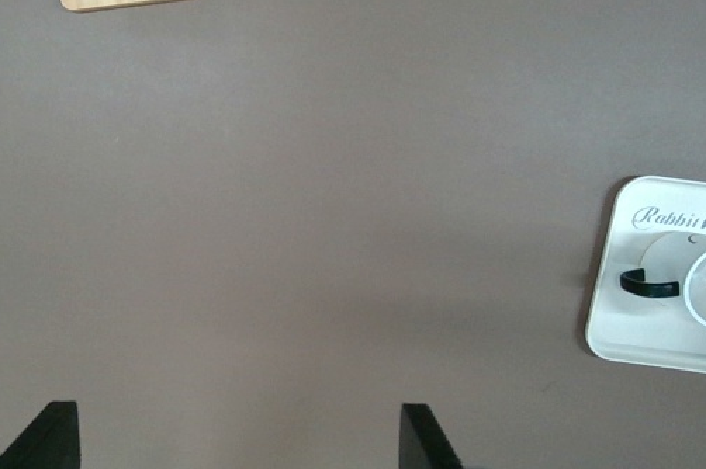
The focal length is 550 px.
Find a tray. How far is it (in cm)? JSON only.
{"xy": [650, 334], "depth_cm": 64.2}
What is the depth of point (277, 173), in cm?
63.4
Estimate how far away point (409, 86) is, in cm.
61.3
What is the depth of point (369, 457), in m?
0.684
